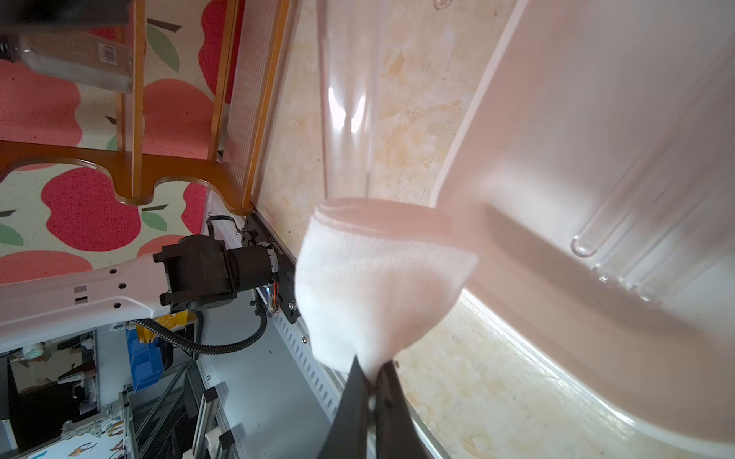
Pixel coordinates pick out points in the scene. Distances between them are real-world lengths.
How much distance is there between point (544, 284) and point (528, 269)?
13mm

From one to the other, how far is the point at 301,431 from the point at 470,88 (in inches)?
19.25

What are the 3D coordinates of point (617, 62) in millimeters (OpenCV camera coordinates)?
(145, -86, 150)

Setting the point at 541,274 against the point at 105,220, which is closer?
the point at 541,274

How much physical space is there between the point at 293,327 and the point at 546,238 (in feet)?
1.16

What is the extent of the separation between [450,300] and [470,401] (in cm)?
19.3

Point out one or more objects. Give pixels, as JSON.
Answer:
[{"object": "held tube", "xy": [345, 99]}, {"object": "folded white cloth", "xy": [378, 287]}]

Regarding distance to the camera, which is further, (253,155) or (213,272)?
(253,155)

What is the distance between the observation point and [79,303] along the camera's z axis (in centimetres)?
24.6

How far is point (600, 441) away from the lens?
16.8cm

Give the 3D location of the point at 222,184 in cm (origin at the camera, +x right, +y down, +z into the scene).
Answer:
(-27.4, -6.4, 48.1)

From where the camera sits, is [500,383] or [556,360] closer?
[556,360]

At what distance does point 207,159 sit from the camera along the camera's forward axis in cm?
53.4

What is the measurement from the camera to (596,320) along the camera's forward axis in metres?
0.16

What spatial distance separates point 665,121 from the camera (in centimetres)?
13.9

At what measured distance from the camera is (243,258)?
1.234 feet

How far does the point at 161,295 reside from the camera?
11.23 inches

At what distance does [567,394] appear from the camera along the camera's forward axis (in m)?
0.18
